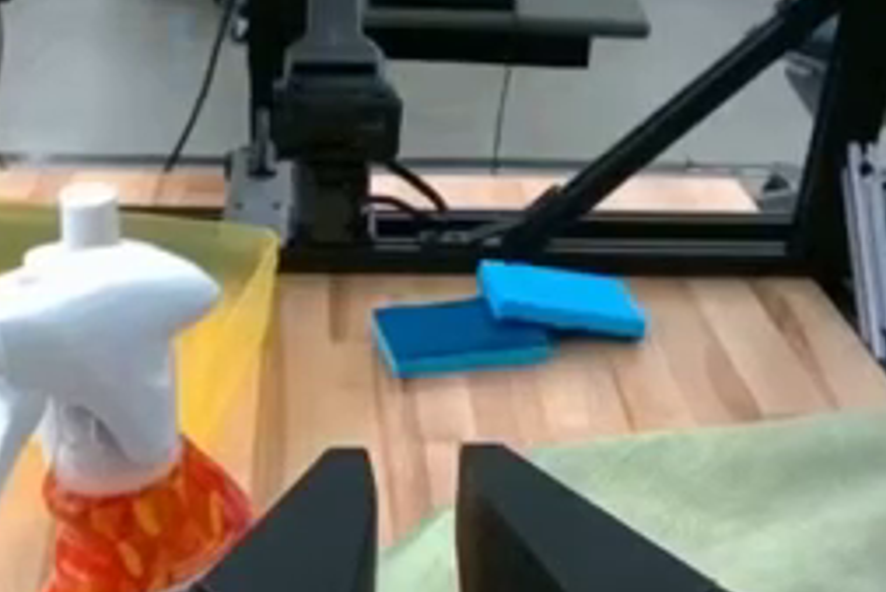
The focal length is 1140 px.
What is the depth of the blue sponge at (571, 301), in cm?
75.8
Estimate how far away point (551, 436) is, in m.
0.67
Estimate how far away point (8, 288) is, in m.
0.28
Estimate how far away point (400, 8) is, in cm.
123.5
